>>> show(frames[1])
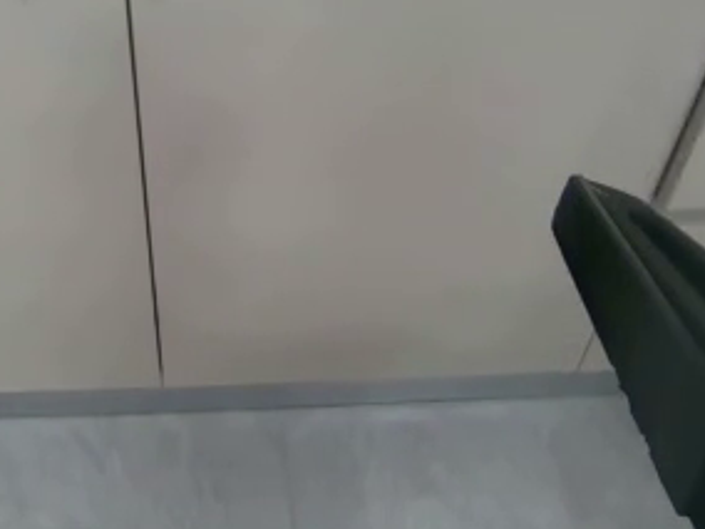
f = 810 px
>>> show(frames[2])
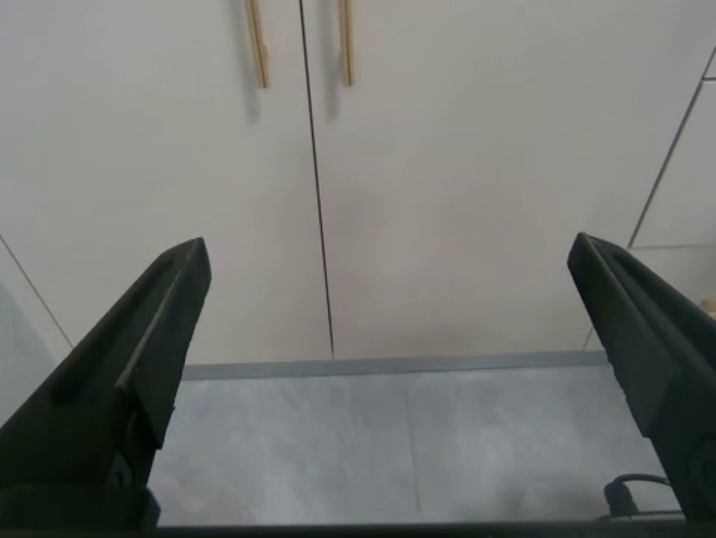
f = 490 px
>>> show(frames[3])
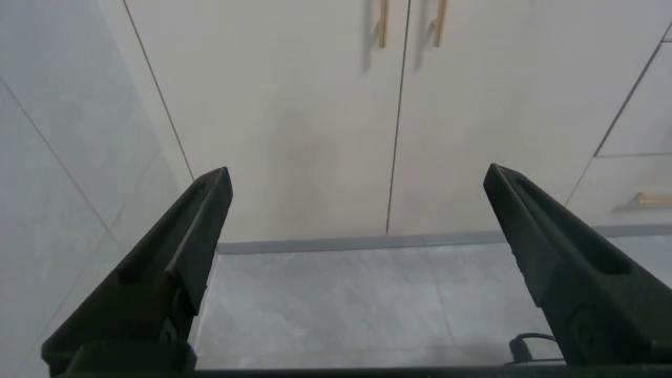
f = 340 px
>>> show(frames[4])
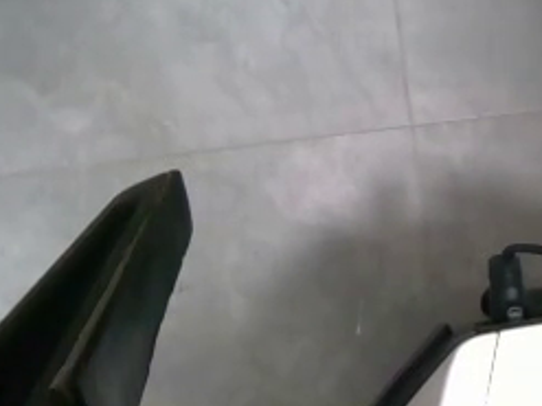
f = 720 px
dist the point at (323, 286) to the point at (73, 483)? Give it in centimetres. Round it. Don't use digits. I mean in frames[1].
Thirty-four centimetres.

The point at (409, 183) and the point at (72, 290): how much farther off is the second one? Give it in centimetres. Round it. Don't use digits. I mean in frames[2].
Nine centimetres.

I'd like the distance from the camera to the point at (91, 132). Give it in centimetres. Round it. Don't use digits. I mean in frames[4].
Seventy-five centimetres.

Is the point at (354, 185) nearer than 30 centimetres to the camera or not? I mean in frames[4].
No.

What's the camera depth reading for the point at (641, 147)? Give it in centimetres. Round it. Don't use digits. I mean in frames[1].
Sixty-six centimetres.

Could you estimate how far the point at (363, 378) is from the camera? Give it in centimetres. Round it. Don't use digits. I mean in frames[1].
Eighty-one centimetres.

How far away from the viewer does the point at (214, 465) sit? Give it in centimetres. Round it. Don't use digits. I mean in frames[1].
Eighty-three centimetres.

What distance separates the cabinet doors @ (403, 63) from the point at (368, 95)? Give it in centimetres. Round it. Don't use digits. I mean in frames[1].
Three centimetres.

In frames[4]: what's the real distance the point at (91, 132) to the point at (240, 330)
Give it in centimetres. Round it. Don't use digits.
Twenty-four centimetres.

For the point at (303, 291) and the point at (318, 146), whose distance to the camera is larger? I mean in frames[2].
The point at (303, 291).

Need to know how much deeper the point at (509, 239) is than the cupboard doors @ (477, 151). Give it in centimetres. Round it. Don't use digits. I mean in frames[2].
Nine centimetres.

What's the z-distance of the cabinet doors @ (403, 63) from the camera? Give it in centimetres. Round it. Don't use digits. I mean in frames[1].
Fifty-seven centimetres.

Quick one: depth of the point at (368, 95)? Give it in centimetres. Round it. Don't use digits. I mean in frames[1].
Fifty-eight centimetres.

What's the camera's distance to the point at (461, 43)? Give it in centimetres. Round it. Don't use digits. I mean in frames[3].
Fifty-three centimetres.

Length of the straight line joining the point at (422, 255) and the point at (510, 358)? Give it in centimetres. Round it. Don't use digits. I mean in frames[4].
Twenty-seven centimetres.

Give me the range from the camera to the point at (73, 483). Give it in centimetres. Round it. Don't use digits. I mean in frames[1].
Seventy-nine centimetres.

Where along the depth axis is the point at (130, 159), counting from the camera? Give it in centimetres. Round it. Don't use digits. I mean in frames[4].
Seventy-five centimetres.

